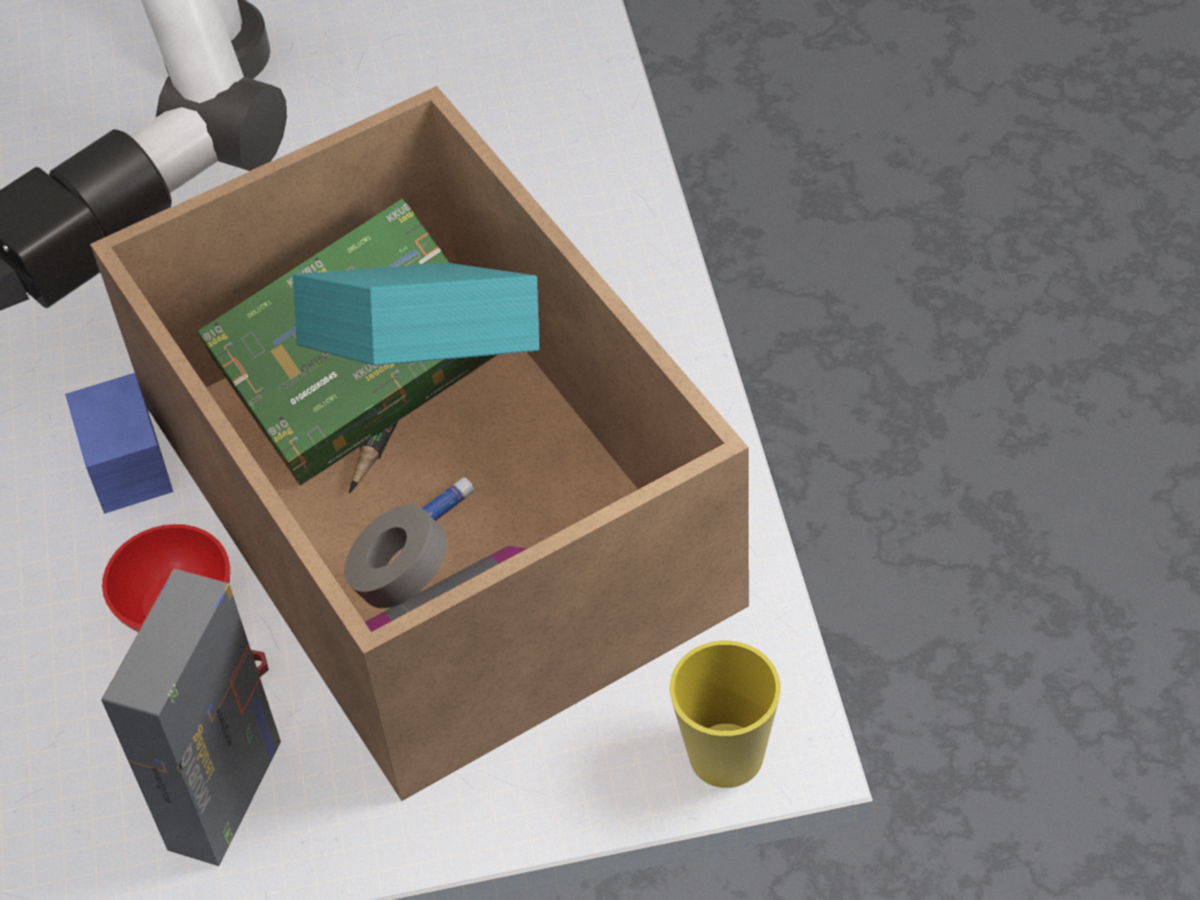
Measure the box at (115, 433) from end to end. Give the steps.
Actual span ≈ 8.6 cm
Opposite edges: (99, 383), (137, 503)
Span in the image = sqrt((137 - 99)^2 + (503 - 383)^2) = 126 px
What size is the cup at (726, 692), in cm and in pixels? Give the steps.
Actual span ≈ 9.0 cm
Opposite edges: (711, 641), (752, 778)
Span in the image = sqrt((752 - 711)^2 + (778 - 641)^2) = 143 px
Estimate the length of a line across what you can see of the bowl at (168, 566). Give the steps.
Actual span ≈ 8.2 cm
Opposite edges: (105, 600), (217, 540)
Span in the image = sqrt((217 - 105)^2 + (600 - 540)^2) = 127 px
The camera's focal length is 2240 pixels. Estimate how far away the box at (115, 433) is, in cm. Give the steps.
Depth = focal length * actual span / span in the image = 2240 * 8.6 / 126 = 152.9 cm
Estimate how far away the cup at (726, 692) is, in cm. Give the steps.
Depth = focal length * actual span / span in the image = 2240 * 9.0 / 143 = 141.0 cm
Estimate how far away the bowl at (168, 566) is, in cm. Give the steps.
Depth = focal length * actual span / span in the image = 2240 * 8.2 / 127 = 144.6 cm
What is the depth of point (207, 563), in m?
1.489
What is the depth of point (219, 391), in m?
1.594
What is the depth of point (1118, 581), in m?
2.331
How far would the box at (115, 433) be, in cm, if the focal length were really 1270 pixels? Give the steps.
Depth = focal length * actual span / span in the image = 1270 * 8.6 / 126 = 86.7 cm
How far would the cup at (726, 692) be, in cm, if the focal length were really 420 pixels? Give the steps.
Depth = focal length * actual span / span in the image = 420 * 9.0 / 143 = 26.4 cm
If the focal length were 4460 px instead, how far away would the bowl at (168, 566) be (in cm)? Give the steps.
Depth = focal length * actual span / span in the image = 4460 * 8.2 / 127 = 288.0 cm
